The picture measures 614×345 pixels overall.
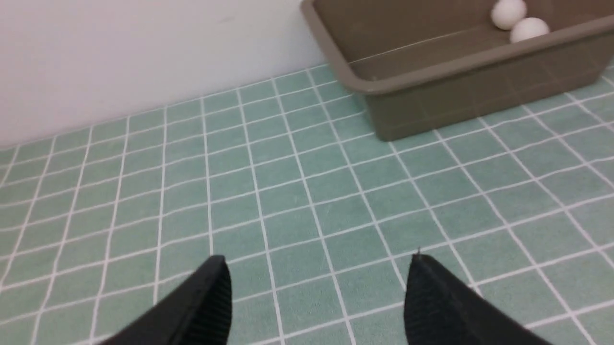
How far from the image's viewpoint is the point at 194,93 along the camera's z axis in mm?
576

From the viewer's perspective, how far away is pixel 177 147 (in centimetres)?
50.0

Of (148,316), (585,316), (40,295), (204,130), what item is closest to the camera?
(148,316)

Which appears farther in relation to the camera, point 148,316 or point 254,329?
point 254,329

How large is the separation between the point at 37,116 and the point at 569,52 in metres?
0.603

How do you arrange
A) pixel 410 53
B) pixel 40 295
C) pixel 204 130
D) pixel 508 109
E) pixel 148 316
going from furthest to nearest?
pixel 410 53
pixel 204 130
pixel 508 109
pixel 40 295
pixel 148 316

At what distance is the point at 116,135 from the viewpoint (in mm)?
539

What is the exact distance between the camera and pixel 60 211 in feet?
1.483

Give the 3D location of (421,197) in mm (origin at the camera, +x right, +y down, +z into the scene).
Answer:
(100, 17, 385)

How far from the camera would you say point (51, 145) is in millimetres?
547

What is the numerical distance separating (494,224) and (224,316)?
0.296 metres

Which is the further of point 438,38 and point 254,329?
point 438,38

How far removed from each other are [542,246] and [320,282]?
171 mm

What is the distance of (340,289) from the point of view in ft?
1.086

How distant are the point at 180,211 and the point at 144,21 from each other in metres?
0.236

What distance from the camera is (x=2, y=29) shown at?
1.551 ft

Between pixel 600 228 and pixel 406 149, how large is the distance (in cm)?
17.5

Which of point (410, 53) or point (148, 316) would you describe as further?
point (410, 53)

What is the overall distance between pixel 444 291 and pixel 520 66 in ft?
1.204

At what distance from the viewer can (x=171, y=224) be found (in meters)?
0.412

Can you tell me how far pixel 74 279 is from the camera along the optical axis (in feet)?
1.252

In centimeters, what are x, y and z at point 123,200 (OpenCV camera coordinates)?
(-19.1, 2.3, 45.0)

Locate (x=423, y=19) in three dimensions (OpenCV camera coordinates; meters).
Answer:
(0.146, -0.201, 0.550)
